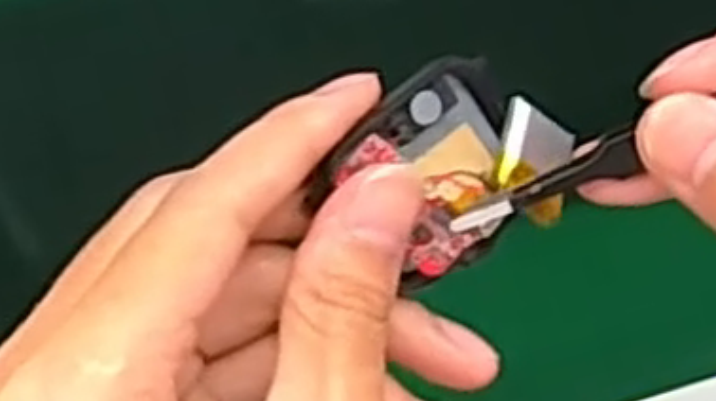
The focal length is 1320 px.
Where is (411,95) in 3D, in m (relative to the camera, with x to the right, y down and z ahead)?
(0.011, -0.022, 0.272)

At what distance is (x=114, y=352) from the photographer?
0.228m

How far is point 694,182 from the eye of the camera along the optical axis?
0.251 meters

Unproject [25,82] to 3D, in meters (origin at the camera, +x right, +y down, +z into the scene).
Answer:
(-0.242, -0.087, 0.982)

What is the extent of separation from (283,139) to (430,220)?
0.120ft

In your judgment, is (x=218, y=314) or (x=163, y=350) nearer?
(x=163, y=350)

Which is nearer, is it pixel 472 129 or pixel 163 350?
pixel 163 350

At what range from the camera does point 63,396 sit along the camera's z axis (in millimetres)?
223

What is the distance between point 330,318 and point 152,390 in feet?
0.124

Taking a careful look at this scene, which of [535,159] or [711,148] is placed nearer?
[711,148]

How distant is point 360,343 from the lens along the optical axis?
25.0cm

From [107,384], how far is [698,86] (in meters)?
0.123

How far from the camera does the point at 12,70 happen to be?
3.189 ft

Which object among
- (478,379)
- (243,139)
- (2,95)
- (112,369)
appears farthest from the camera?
(2,95)

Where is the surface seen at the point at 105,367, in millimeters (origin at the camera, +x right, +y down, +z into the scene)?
(-42, 28, 225)

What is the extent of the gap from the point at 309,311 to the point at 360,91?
47 millimetres

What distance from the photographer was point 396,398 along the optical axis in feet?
0.907

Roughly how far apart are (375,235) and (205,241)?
3.5 cm

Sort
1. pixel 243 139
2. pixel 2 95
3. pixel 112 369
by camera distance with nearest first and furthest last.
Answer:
pixel 112 369 → pixel 243 139 → pixel 2 95

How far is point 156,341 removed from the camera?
0.232m

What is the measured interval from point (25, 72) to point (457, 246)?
2.511ft

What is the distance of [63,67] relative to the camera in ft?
3.325

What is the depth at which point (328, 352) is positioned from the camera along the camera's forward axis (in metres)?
0.248
